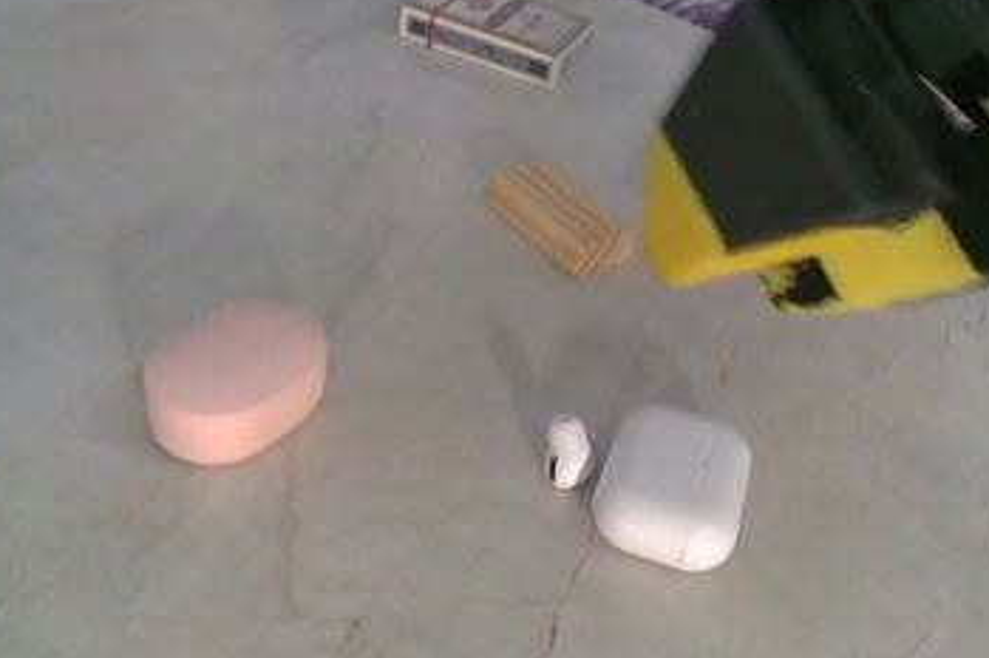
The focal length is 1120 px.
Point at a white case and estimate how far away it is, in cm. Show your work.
Position in the image: (670, 500)
Edges: (608, 465), (740, 509)
Span in the image = √((740 − 608)² + (509 − 465)²) = 139 px
Real span ≈ 4.2 cm
Depth = focal length × real span ÷ span in the image = 1120 × 4.2 ÷ 139 = 33.8 cm
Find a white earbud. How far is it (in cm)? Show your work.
Position in the image: (571, 446)
Edges: (568, 415), (568, 489)
Span in the image = 489 − 415 = 74 px
Real span ≈ 2.3 cm
Depth = focal length × real span ÷ span in the image = 1120 × 2.3 ÷ 74 = 34.8 cm
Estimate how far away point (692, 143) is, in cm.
25.3
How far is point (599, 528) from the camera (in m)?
0.334
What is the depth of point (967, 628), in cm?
34.2
